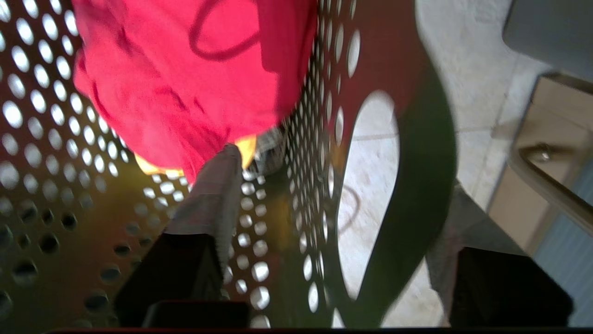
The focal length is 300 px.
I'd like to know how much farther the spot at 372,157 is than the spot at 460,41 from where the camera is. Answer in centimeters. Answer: 9
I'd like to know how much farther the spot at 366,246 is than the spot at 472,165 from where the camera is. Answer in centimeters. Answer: 10
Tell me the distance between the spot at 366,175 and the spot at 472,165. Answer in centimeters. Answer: 19
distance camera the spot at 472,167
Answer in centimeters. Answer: 54
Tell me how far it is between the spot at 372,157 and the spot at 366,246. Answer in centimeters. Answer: 22
